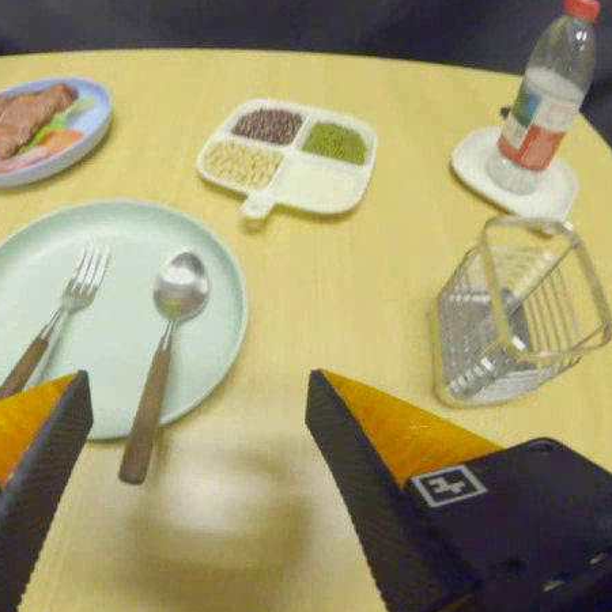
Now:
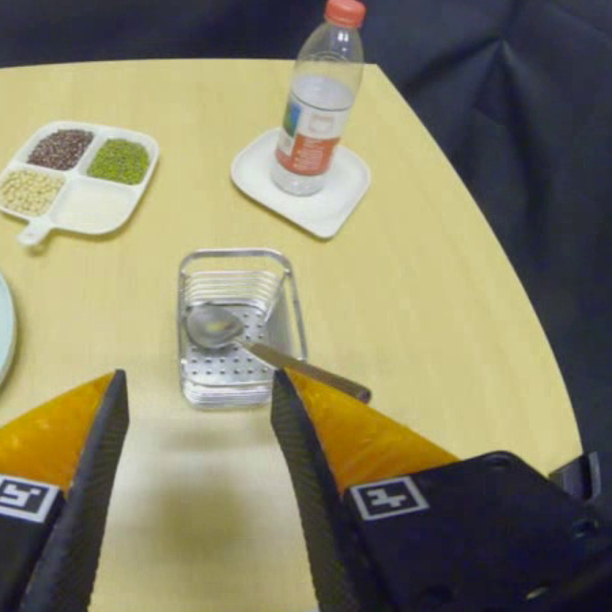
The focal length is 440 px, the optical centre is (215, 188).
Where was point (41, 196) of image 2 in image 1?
[256, 170]
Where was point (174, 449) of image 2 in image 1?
hidden
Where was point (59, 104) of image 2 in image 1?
[251, 86]
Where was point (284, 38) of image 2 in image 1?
[460, 48]
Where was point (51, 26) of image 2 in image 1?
[229, 14]
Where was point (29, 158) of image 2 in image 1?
[234, 131]
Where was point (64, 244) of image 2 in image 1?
[285, 222]
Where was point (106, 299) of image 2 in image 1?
[343, 283]
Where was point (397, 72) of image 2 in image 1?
hidden
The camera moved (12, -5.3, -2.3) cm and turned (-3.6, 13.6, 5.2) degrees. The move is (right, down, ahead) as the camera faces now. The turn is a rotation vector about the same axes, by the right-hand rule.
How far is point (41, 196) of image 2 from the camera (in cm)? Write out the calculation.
Match in image 1: (256, 170)
Lens distortion: too large to triangulate
Depth by eye ≈ 43.2 cm
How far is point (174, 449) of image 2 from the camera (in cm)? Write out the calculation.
Match in image 1: hidden, so can't triangulate
Depth by eye ≈ 26.0 cm
